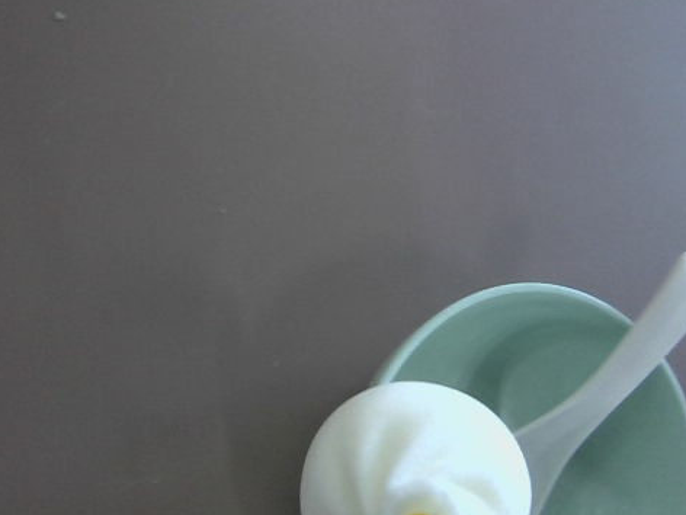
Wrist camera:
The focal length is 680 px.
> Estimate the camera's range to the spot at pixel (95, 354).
24.2 centimetres
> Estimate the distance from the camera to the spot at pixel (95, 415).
23.9 centimetres
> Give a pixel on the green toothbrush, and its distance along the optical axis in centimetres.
no green toothbrush in view
